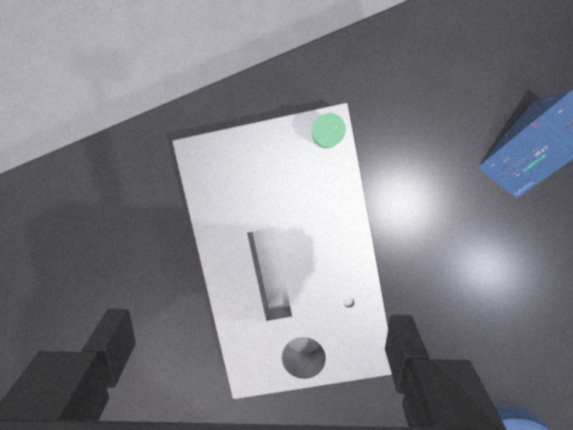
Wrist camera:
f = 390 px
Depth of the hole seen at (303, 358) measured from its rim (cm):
4
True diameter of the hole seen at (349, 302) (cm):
1
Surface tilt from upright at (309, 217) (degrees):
90
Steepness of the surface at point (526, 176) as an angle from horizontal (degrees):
34
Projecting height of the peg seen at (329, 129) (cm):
4
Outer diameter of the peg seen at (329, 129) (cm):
2
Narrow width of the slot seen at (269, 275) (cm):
2
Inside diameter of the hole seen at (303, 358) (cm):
4
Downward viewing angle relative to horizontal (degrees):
82
